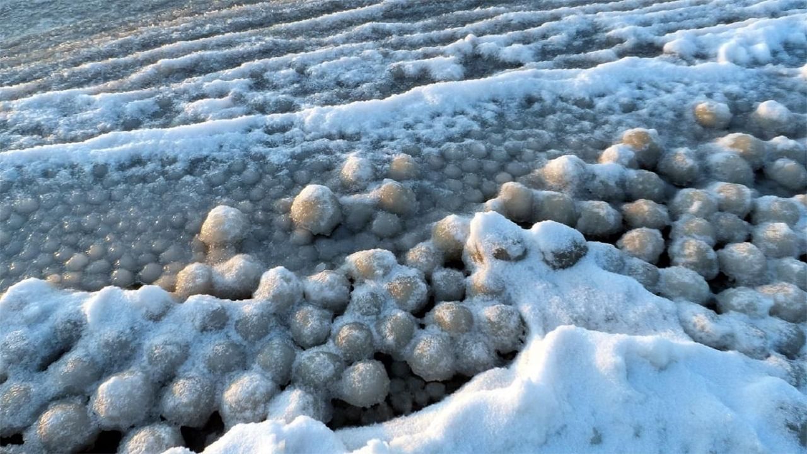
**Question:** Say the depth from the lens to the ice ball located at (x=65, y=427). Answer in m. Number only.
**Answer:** 1.422

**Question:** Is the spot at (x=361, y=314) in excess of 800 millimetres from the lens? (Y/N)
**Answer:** Y

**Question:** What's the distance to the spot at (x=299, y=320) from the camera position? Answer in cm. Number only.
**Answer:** 157.3

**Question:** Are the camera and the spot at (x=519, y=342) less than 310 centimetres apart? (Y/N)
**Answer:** Y

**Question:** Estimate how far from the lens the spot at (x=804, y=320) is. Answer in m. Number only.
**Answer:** 1.581

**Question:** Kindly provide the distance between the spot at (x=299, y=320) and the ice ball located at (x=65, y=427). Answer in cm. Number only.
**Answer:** 41.8

